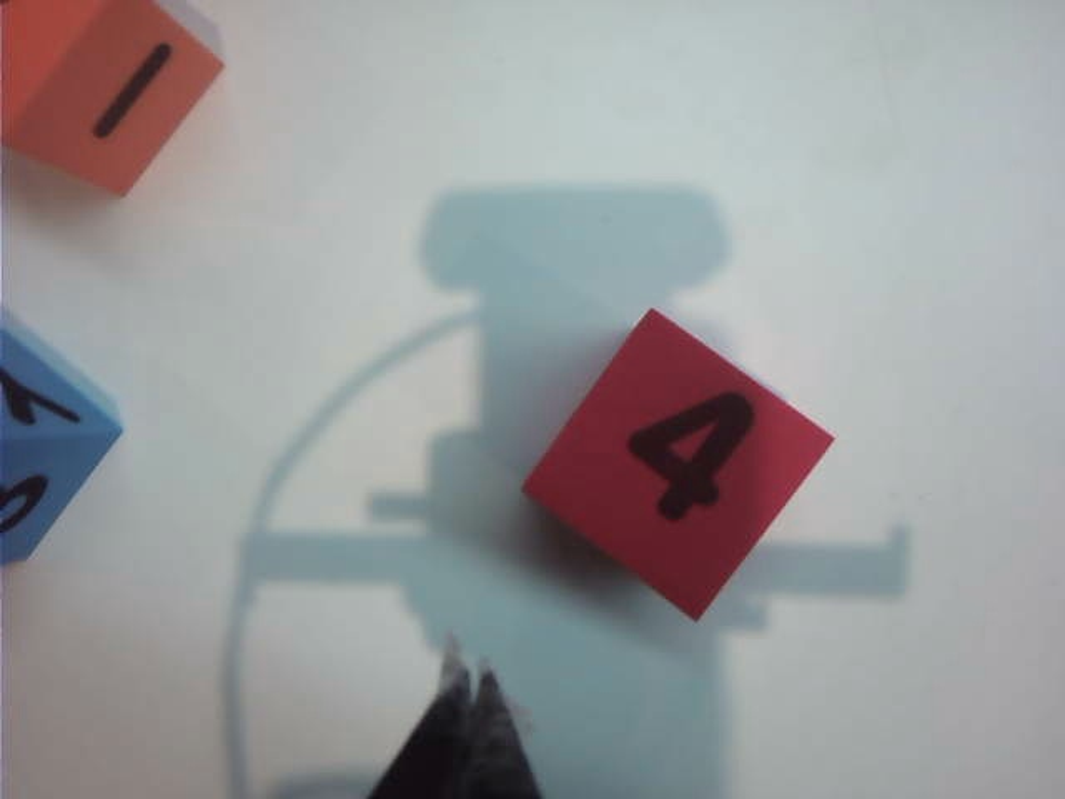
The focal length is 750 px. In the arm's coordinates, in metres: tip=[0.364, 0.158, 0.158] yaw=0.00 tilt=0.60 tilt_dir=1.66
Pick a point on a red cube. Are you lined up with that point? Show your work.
Red cube: pixel (678, 458)
Going straight down, the gripper lands at: (543, 544)
Offset right in the picture ≈ 0.034 m
Offset up in the picture ≈ 0.027 m
Picture right, in the arm's axes = (cos(yaw), sin(yaw)) = (cos(0.00), sin(0.00)) = (1.000, 0.000)
Picture up, in the arm's axes = (-sin(yaw), cos(yaw)) = (0.000, 1.000)
Move = offset right × picture right + offset up × picture up = 0.034 × (1.000, 0.000) + 0.027 × (0.000, 1.000) = (0.034, 0.027) m
New position = tip + move = (0.364, 0.158) + (0.034, 0.027) = (0.398, 0.185) m
Length of the move = √(0.034² + 0.027²) = 0.043 m
Lined up (within 0.02 m)? 0.043 ≥ 0.02, so no
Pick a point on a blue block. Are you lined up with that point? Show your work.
Blue block: pixel (60, 425)
Going straight down, the gripper lands at: (543, 544)
Offset right in the picture ≈ -0.130 m
Offset up in the picture ≈ 0.032 m
Picture right, in the arm's axes = (cos(yaw), sin(yaw)) = (cos(0.00), sin(0.00)) = (1.000, 0.000)
Picture up, in the arm's axes = (-sin(yaw), cos(yaw)) = (0.000, 1.000)
Move = offset right × picture right + offset up × picture up = -0.130 × (1.000, 0.000) + 0.032 × (0.000, 1.000) = (-0.130, 0.032) m
New position = tip + move = (0.364, 0.158) + (-0.130, 0.032) = (0.234, 0.190) m
Length of the move = √((-0.130)² + 0.032²) = 0.134 m
Lined up (within 0.02 m)? 0.134 ≥ 0.02, so no
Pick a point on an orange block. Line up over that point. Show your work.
Orange block: pixel (105, 75)
Going straight down, the gripper lands at: (543, 544)
Offset right in the picture ≈ -0.110 m
Offset up in the picture ≈ 0.120 m
Picture right, in the arm's axes = (cos(yaw), sin(yaw)) = (cos(0.00), sin(0.00)) = (1.000, 0.000)
Picture up, in the arm's axes = (-sin(yaw), cos(yaw)) = (0.000, 1.000)
Move = offset right × picture right + offset up × picture up = -0.110 × (1.000, 0.000) + 0.120 × (0.000, 1.000) = (-0.110, 0.120) m
New position = tip + move = (0.364, 0.158) + (-0.110, 0.120) = (0.254, 0.278) m
Length of the move = √((-0.110)² + 0.120²) = 0.163 m
Lined up before moving (within 0.02 m)? 0.163 ≥ 0.02, so no
